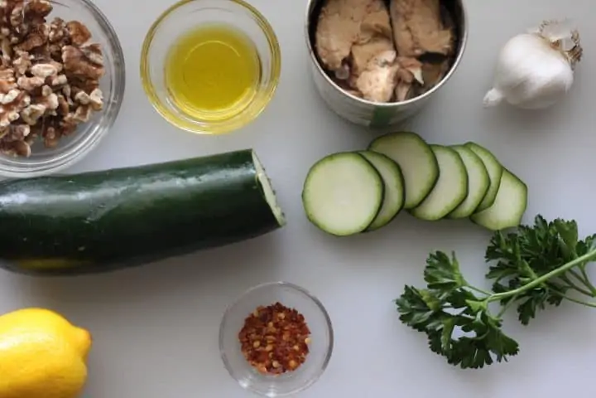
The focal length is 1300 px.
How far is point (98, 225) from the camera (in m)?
0.69
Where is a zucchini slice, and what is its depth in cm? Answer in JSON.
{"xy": [343, 194], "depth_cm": 72.2}
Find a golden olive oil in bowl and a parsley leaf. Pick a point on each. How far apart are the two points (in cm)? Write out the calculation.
Golden olive oil in bowl: at (213, 72), depth ≈ 73.4 cm
Parsley leaf: at (454, 317), depth ≈ 70.2 cm
Difference in the image plane ≈ 19.0 cm
Depth difference = 73.4 - 70.2 = 3.2 cm
Distance = sqrt(difference in the image plane^2 + depth difference^2) = sqrt(19.0^2 + 3.2^2) = 19.3 cm
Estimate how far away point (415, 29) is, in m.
0.68
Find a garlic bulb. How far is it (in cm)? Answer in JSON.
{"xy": [535, 67], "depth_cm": 70.5}
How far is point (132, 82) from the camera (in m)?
0.74
